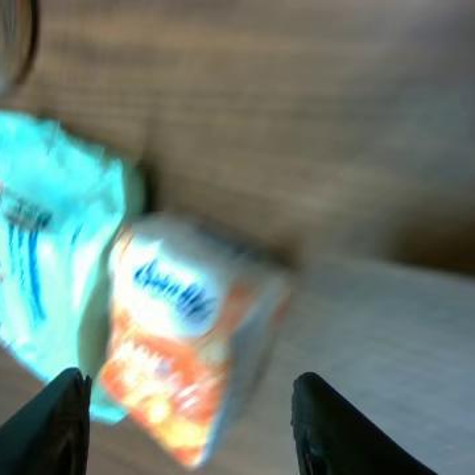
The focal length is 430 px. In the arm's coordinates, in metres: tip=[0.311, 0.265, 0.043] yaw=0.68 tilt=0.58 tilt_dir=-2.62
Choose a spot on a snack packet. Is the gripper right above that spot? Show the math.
Snack packet: at (198, 292)
Where the gripper would land: (289, 302)
Gap right in the image ≈ -0.017 m
Gap up in the image ≈ 0.011 m
Image right, in the arm's axes = (cos(yaw), sin(yaw)) = (cos(0.68), sin(0.68)) = (0.778, 0.629)
Image up, in the arm's axes = (-sin(yaw), cos(yaw)) = (-0.629, 0.778)
Move = gap right × image right + gap up × image up = -0.017 × (0.778, 0.629) + 0.011 × (-0.629, 0.778) = (-0.020, -0.002) m
Goal = tip + move = (0.311, 0.265) + (-0.020, -0.002) = (0.291, 0.263) m
Length of the move = √((-0.020)² + (-0.002)²) = 0.02010 m
Lined up (within 0.02 m)? 0.02010 ≥ 0.02, so no
